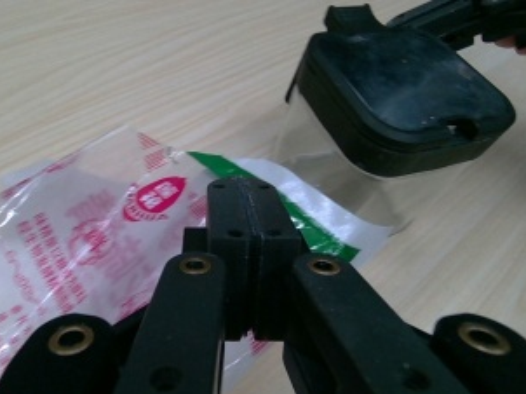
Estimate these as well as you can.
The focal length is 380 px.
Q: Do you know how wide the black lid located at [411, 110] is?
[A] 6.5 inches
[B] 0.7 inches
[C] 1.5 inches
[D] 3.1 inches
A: [D] 3.1 inches
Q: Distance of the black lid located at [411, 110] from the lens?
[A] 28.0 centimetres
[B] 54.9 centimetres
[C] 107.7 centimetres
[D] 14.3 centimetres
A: [D] 14.3 centimetres
